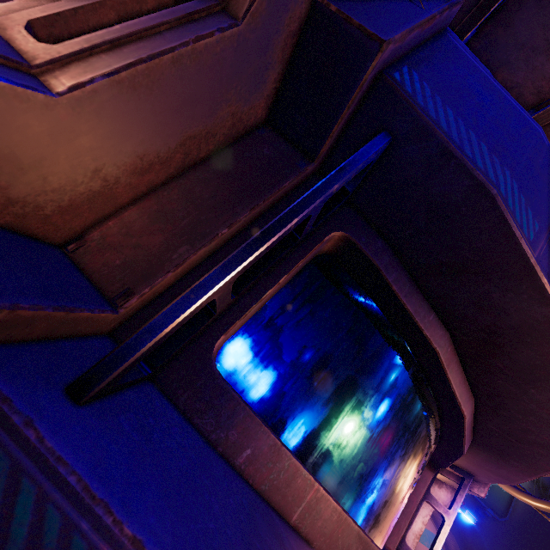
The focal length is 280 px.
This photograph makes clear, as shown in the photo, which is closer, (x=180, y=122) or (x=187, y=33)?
(x=187, y=33)

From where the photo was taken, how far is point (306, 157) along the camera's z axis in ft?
4.97

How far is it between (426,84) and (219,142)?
3.34ft

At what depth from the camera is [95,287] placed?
1070mm

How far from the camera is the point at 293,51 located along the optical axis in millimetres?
1284

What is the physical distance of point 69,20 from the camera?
832mm

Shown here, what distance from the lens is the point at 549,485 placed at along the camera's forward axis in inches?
838

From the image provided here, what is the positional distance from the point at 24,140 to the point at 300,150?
1.18 metres

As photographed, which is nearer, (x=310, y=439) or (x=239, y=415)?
(x=239, y=415)

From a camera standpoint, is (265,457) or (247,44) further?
(265,457)

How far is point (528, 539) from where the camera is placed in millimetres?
20031

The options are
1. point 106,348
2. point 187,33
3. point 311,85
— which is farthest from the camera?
point 311,85

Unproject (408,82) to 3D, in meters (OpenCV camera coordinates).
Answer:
(0.61, -0.88, 1.25)

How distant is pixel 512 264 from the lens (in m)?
1.34

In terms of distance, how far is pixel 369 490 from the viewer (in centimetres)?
175

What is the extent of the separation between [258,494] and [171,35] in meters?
1.73

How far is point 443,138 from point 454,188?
23 centimetres

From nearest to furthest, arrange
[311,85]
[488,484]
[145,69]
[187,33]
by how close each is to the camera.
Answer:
[145,69] < [187,33] < [311,85] < [488,484]

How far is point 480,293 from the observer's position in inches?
59.4

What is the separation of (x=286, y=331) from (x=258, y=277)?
475mm

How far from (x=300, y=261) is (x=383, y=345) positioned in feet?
2.85

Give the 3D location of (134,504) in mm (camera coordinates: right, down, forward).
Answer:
(-330, 538, 646)

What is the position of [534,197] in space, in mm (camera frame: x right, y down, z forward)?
(1267, -380, 1345)
